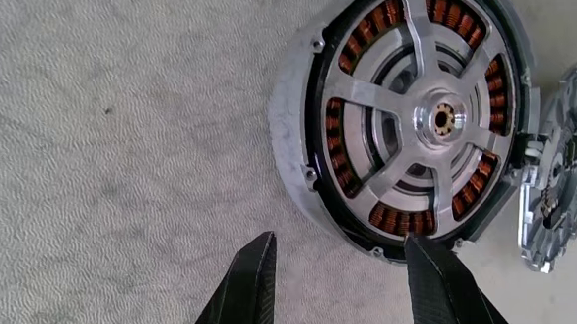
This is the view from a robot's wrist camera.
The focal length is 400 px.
### What is the distance between the lid at column 561, row 183 and the motor housing at column 290, row 153, measured point to point? Tell me briefly.
Around 14.2 cm, point to point.

### Please check if the motor housing at column 290, row 153's width goes beyond 20 cm.
no

### Check which of the spoked rotor at column 422, row 118 and the lid at column 561, row 183 is farther from the camera. Tell me briefly.
It's the lid.

### how far away is the motor housing at column 290, row 153 from the camera in this shot
Tell me briefly.
11.4 cm or so.

